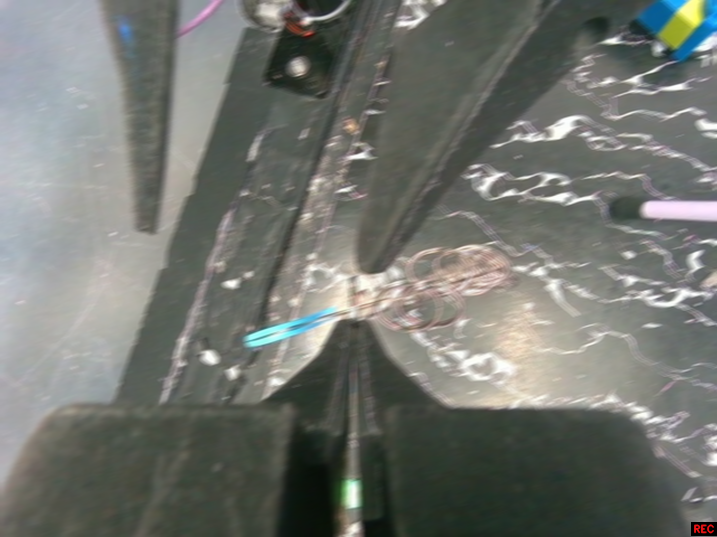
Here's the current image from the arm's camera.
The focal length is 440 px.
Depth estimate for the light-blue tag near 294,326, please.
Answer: Estimated at 42.2 cm.
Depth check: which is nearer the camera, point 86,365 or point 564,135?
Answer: Point 564,135, by the look of it.
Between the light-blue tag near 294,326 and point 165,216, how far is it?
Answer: About 18.4 cm apart.
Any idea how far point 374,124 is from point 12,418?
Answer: About 50.5 cm.
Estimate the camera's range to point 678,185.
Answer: The camera is 35.6 cm from point 678,185.
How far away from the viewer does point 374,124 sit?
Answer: Looks like 42.0 cm.
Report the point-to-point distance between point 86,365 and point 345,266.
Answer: Roughly 30.2 cm in a straight line.
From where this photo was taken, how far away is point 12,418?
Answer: Looks like 48.1 cm.
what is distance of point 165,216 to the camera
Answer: Looks like 46.1 cm.
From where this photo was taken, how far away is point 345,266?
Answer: Roughly 41.3 cm.
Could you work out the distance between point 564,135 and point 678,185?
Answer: 9.9 cm
